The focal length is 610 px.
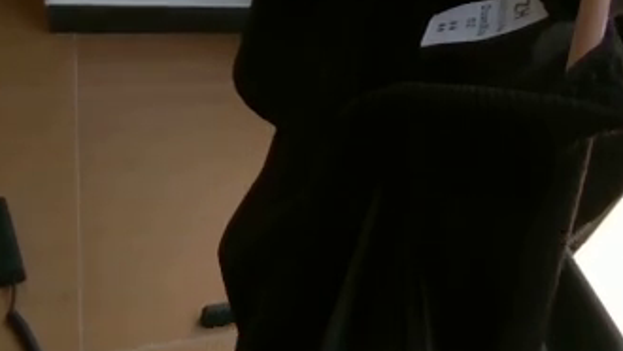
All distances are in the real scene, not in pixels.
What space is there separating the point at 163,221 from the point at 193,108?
0.402m

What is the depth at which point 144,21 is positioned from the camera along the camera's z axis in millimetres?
1931

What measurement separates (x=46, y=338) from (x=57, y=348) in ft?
0.101

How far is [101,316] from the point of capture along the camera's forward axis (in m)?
1.283

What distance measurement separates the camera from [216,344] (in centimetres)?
126.1

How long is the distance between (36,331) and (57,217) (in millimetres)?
280

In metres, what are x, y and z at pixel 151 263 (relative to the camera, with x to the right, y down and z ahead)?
(-0.335, 0.192, 1.380)

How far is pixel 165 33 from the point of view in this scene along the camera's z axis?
1.960m

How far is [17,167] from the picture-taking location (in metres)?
1.520

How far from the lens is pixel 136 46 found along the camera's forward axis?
189.6 centimetres

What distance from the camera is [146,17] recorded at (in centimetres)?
192.7

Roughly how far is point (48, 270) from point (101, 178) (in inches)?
10.72

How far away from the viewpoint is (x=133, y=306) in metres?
1.303

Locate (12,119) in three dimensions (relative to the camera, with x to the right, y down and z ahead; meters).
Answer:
(-0.715, -0.132, 1.621)

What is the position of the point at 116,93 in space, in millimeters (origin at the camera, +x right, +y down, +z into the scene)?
(-508, -216, 1742)

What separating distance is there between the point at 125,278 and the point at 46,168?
1.201 ft

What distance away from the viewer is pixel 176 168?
1578 mm
